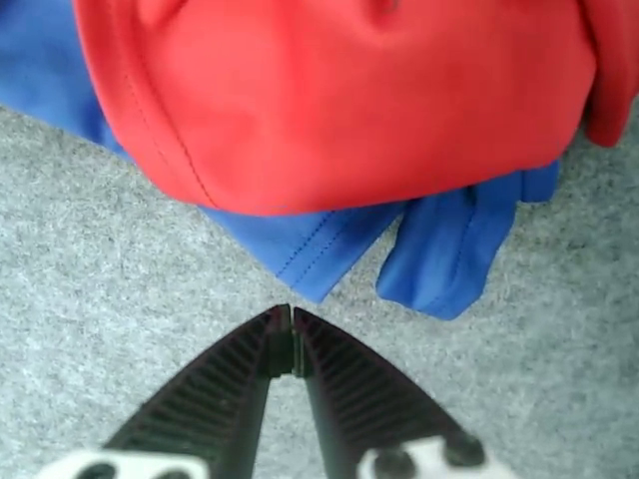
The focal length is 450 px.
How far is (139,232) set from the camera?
0.193 m

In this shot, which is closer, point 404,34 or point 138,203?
point 404,34

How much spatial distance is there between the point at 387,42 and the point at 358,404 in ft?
0.248

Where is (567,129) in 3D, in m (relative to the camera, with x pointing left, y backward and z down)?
(-0.063, -0.114, -0.028)

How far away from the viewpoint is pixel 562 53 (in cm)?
10.7

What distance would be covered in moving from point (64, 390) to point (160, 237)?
0.094m

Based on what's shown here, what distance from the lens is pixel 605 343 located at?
0.194 metres

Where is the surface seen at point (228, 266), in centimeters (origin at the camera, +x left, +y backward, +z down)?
(3.9, -19.4, 1.1)

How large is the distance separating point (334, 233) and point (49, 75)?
11.1cm

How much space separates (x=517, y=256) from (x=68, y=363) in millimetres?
208

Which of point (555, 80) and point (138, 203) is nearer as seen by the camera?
point (555, 80)

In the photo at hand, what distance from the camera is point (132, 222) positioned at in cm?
19.2

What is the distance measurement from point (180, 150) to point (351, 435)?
86 millimetres

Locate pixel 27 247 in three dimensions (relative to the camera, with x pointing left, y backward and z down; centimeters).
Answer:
(12.7, -19.8, 0.3)

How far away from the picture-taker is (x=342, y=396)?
94 mm

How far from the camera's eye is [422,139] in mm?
108

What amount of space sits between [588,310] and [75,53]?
0.220 metres

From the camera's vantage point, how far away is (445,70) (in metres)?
0.099

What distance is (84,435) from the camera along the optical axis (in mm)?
223

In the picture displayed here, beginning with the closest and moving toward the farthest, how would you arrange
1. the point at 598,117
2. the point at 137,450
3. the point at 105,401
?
the point at 137,450
the point at 598,117
the point at 105,401

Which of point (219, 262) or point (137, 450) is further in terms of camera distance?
point (219, 262)

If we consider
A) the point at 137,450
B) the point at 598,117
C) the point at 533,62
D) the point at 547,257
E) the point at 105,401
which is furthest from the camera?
the point at 105,401

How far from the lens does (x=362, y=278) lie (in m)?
0.192
